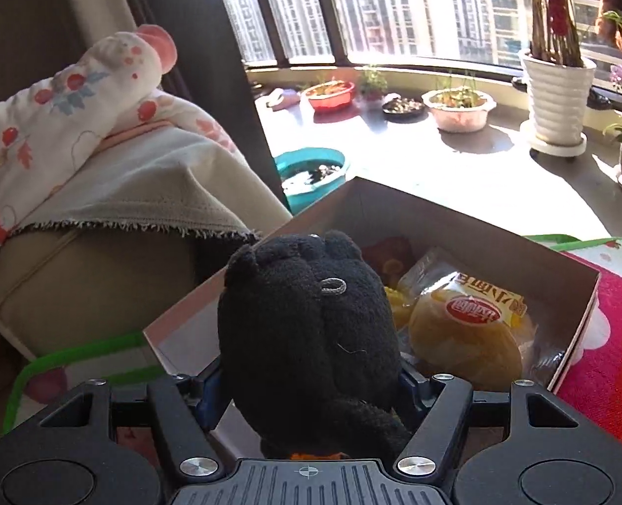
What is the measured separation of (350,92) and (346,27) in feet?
2.04

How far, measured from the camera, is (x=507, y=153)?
1.40 metres

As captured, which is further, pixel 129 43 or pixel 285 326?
pixel 129 43

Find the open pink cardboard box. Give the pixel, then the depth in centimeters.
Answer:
(578, 335), 14.6 centimeters

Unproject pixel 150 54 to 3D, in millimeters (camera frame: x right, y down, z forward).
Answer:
(-157, -198, 303)

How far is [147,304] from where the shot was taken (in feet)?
0.96

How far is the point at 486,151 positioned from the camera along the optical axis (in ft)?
4.72

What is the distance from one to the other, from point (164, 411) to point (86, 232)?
217 millimetres

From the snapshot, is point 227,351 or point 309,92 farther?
point 309,92

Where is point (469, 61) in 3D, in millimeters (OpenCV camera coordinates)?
(914, -1119, 1796)

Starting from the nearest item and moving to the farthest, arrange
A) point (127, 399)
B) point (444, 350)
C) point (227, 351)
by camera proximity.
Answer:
point (127, 399) < point (227, 351) < point (444, 350)

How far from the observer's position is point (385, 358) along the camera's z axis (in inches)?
4.10

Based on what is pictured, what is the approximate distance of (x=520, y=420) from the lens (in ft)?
0.22

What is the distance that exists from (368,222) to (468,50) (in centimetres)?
207.7

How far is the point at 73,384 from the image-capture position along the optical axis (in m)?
0.25

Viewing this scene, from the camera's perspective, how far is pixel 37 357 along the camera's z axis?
239mm

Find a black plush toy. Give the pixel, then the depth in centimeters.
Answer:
(306, 335), 10.0 centimeters

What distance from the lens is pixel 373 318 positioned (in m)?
0.11

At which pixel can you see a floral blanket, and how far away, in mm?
(50, 132), 264 mm

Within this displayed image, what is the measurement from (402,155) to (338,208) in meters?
1.40
